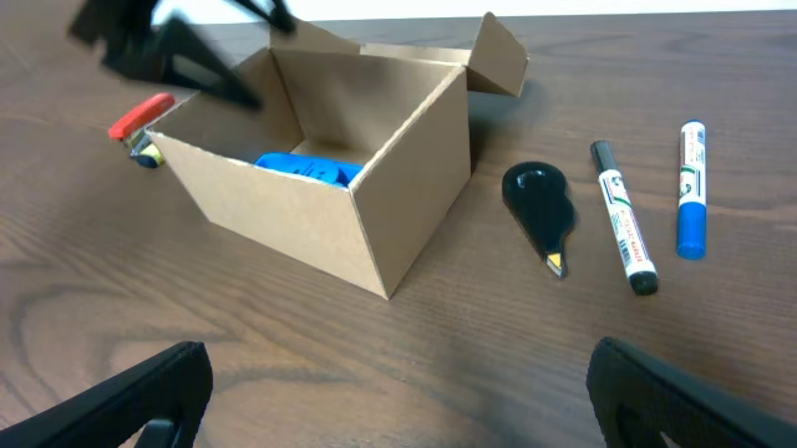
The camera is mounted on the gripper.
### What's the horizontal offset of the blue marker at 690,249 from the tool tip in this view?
right by 18 cm

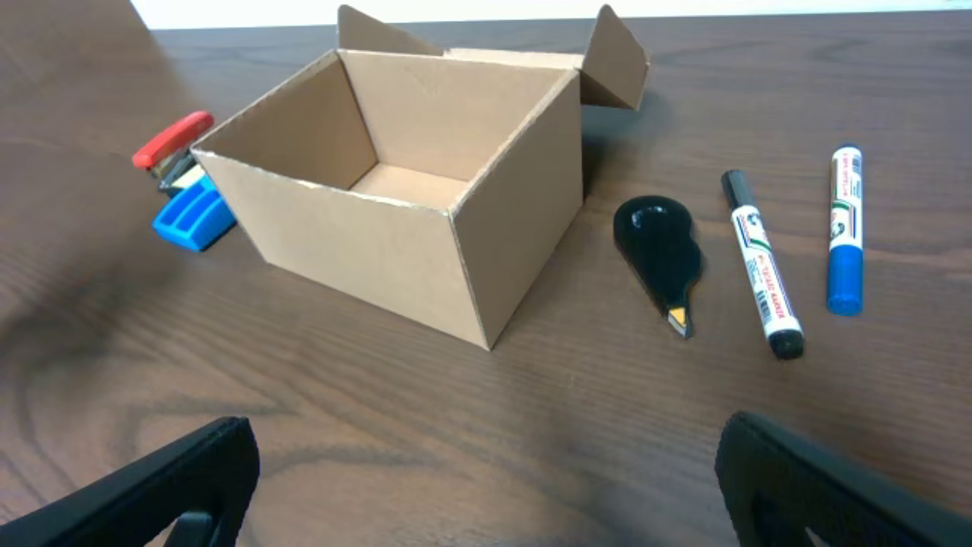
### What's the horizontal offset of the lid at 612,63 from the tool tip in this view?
right by 8 cm

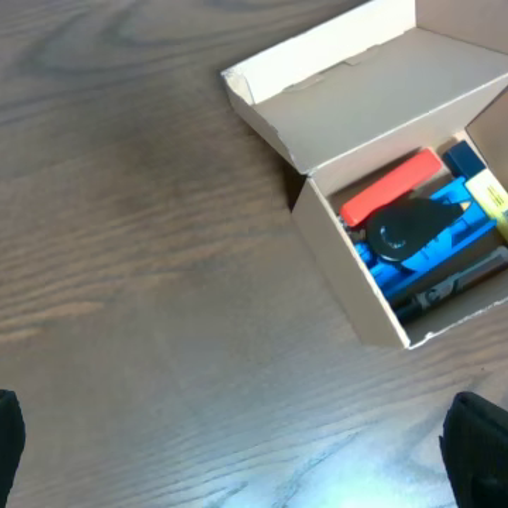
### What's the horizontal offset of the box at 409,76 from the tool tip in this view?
right by 15 cm

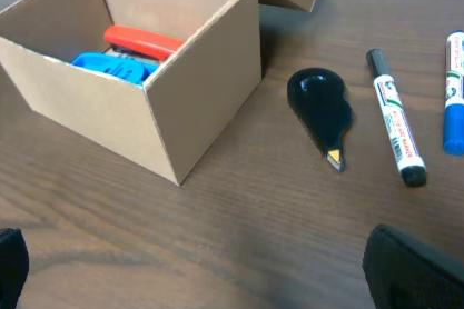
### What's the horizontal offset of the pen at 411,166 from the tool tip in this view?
right by 14 cm

